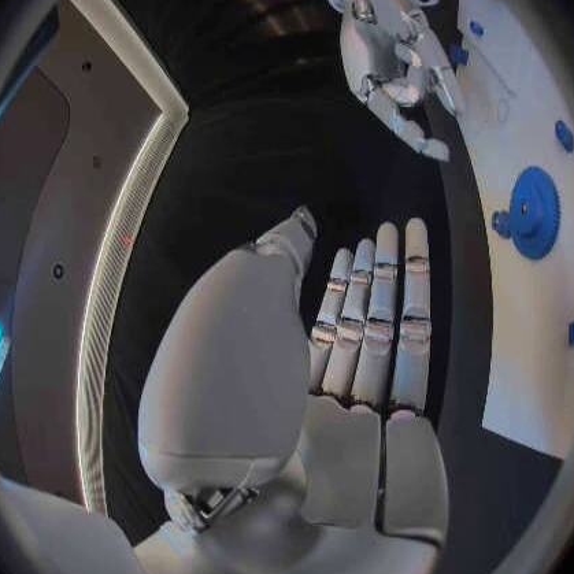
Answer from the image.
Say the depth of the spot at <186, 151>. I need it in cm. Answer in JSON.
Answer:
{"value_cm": 103.4}
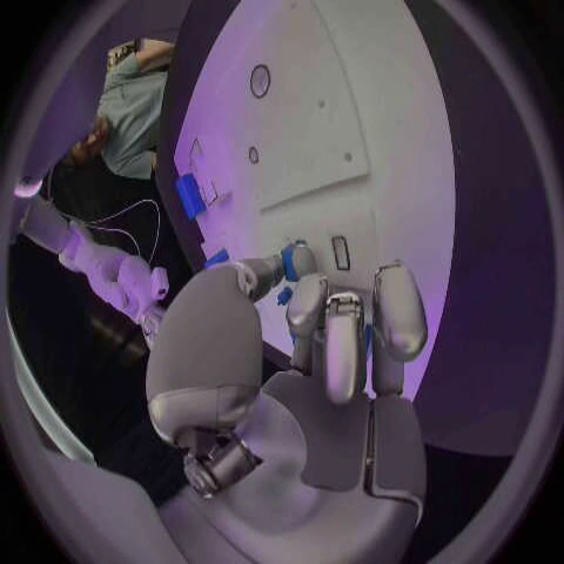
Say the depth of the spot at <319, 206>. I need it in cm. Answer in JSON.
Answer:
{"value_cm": 11.4}
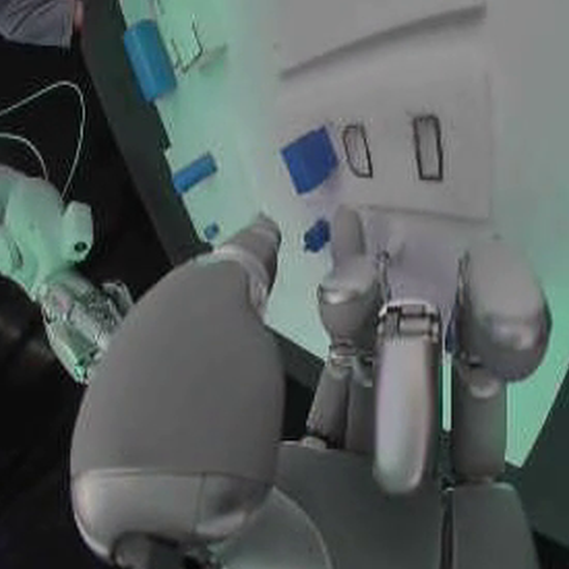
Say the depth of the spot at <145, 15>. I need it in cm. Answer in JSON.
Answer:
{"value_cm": 20.5}
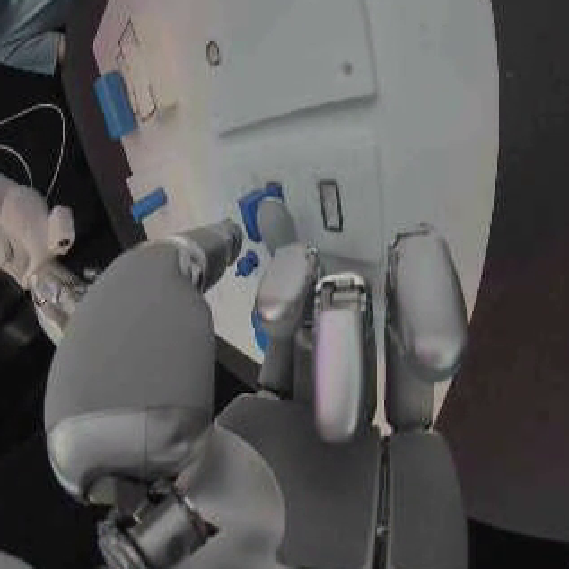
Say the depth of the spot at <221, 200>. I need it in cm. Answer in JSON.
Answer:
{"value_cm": 18.4}
